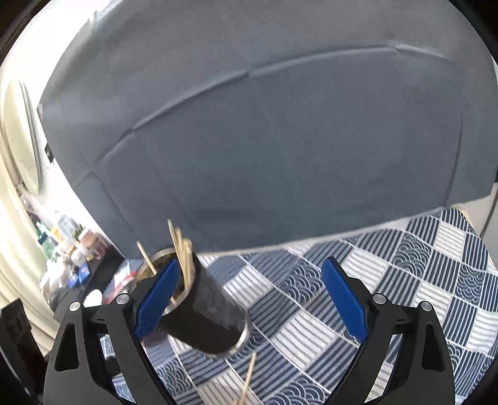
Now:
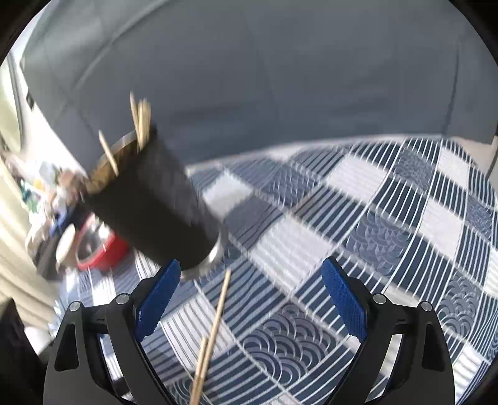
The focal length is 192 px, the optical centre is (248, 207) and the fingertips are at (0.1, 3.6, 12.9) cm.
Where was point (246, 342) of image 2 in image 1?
[269, 403]
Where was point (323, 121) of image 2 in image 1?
[335, 218]
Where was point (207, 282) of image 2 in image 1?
[236, 360]
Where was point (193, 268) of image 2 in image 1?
[225, 351]
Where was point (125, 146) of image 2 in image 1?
[163, 255]
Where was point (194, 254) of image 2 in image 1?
[225, 342]
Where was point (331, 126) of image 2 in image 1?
[341, 220]
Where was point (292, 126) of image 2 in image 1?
[308, 225]
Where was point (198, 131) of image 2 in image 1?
[222, 228]
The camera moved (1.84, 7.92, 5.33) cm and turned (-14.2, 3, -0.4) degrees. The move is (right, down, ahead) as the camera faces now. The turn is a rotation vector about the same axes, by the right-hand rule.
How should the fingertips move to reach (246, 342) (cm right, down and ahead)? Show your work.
Same point in image 1: (269, 403)
Lens distortion: too large to triangulate
Estimated depth ~ 15.9 cm
Right of the camera ~ -0.2 cm
Down from the camera ~ 13.7 cm
Offset = (right, down, depth) - fingertips = (-0.2, 13.7, 15.9) - (0.1, 3.6, 12.9) = (-0.3, 10.1, 3.0) cm
Between the fingers? no
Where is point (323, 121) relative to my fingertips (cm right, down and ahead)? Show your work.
Same point in image 1: (335, 218)
Lens distortion: too large to triangulate
Estimated depth ~ 26.9 cm
Right of the camera ~ 12.1 cm
Down from the camera ~ -13.9 cm
Offset = (right, down, depth) - fingertips = (12.1, -13.9, 26.9) - (0.1, 3.6, 12.9) = (12.0, -17.5, 14.0) cm
Between the fingers? no
